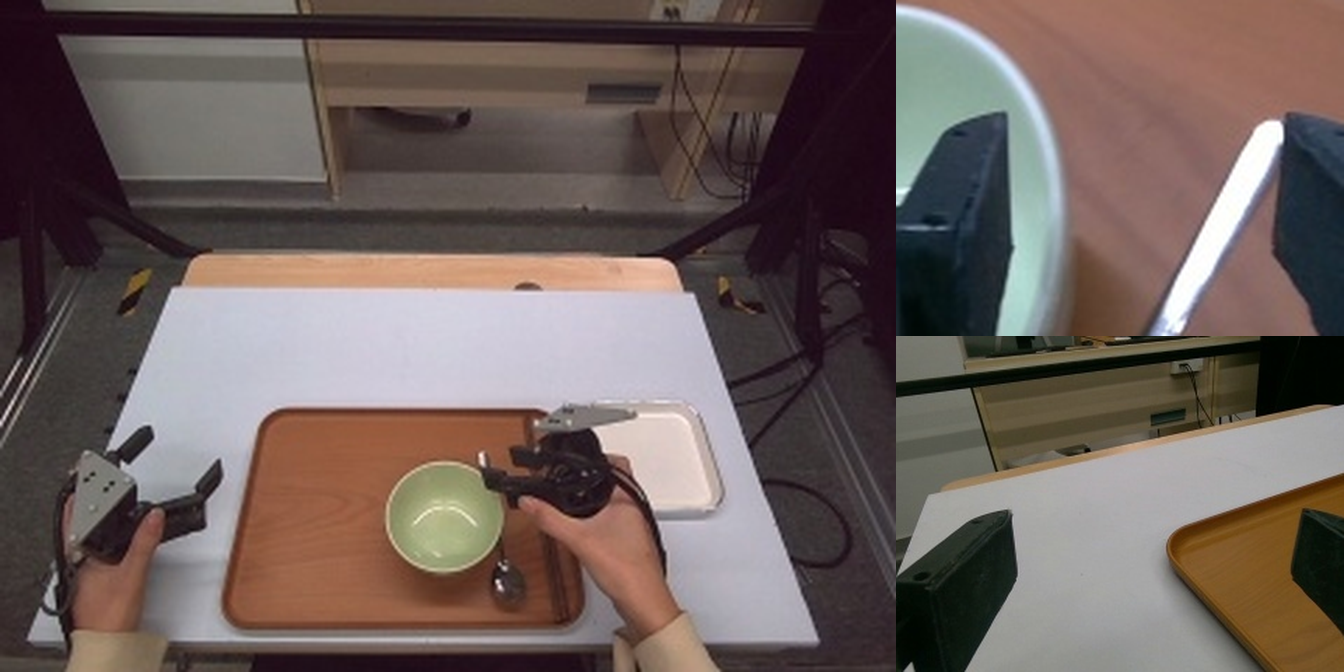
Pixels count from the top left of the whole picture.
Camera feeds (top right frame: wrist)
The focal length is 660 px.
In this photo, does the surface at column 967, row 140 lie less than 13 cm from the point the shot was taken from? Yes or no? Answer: yes
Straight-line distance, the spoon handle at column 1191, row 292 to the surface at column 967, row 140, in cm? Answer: I'd say 9.5 cm.
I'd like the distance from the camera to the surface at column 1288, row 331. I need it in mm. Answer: That's 161 mm.
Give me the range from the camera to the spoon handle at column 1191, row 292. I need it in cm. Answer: 17.0 cm, roughly.
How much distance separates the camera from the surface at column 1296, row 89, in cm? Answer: Depth: 19.2 cm.
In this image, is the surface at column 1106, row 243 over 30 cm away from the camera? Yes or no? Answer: no
